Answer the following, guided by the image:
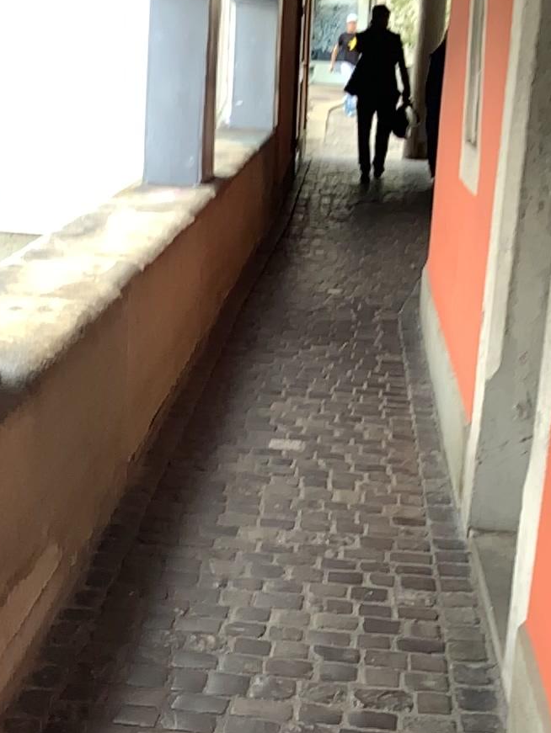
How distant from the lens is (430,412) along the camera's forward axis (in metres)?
4.85

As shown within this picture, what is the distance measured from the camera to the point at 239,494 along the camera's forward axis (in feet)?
13.3

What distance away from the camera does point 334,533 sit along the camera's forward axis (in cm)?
378

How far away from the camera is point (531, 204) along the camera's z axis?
3.59 meters

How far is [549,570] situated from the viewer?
2257mm

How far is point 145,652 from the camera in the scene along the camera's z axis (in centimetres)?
301

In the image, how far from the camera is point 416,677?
294 centimetres

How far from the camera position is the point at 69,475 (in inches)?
128
